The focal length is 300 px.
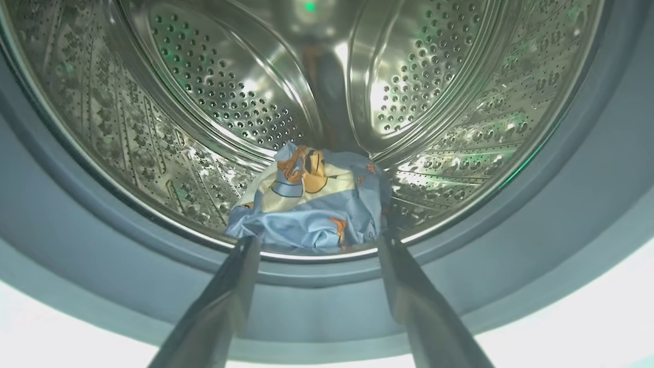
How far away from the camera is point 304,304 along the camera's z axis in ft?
0.668

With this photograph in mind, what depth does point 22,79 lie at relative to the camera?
0.463 feet

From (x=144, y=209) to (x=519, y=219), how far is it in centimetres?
23.6

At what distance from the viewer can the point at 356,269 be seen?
225 mm

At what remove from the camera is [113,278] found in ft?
0.534

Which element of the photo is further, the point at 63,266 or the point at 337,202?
the point at 337,202

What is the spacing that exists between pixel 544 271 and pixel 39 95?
0.272 meters

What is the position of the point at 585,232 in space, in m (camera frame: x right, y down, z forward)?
(0.114, 0.021, 0.129)

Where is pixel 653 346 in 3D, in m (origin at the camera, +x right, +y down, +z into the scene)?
(0.176, 0.088, 0.150)

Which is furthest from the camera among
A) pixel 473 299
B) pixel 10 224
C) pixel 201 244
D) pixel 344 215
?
pixel 344 215

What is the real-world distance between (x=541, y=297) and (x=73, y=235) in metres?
0.240

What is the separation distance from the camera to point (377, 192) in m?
0.326

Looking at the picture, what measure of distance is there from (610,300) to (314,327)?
15.6 cm

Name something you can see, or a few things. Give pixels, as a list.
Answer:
- steel drum (211,97)

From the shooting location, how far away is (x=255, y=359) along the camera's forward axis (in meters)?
0.181

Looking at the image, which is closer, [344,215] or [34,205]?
[34,205]

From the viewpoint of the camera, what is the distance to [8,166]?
0.130 m

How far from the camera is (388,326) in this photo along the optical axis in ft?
0.606
